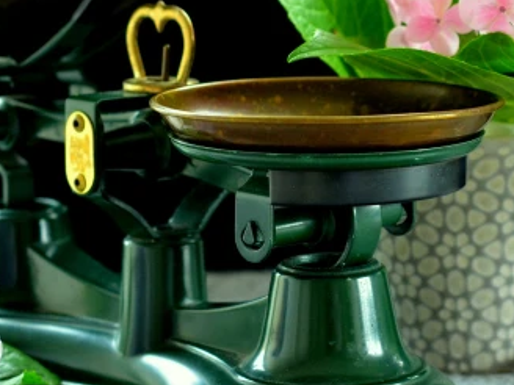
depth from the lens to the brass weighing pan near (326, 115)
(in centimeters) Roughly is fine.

101 cm from the camera.

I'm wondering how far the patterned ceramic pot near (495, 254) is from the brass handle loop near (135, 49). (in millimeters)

Somewhere around 197 mm.

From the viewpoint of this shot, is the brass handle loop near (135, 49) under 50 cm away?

No

